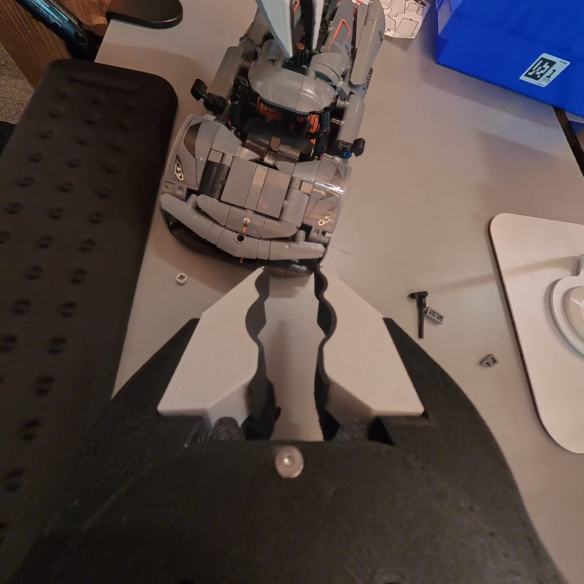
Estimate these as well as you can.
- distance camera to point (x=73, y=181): 17 centimetres
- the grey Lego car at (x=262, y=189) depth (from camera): 16 centimetres
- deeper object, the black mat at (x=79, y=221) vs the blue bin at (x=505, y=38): the blue bin
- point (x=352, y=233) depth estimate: 23 centimetres
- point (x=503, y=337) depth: 22 centimetres
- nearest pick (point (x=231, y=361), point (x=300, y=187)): point (x=231, y=361)
